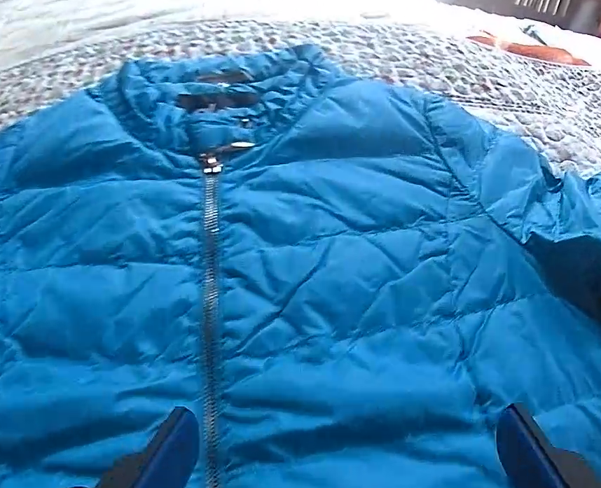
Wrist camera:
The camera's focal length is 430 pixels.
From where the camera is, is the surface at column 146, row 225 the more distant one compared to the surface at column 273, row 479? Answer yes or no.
yes

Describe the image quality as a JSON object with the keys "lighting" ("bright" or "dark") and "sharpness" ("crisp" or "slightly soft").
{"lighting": "bright", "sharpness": "slightly soft"}

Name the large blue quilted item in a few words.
A puffer jacket

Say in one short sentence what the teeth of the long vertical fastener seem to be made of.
They seem to be made of silvery metal.

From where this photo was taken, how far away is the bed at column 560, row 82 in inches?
Looking through the camera, the bed at column 560, row 82 is about 17.1 inches away.

